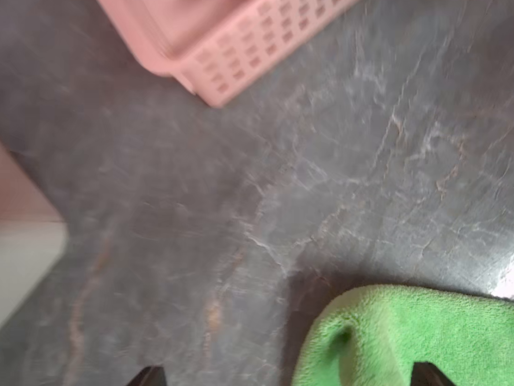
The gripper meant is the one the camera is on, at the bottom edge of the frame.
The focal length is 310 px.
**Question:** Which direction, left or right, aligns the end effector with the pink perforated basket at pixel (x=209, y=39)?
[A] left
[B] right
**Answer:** A

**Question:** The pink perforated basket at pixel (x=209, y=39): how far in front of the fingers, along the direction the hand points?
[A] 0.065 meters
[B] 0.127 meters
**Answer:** B

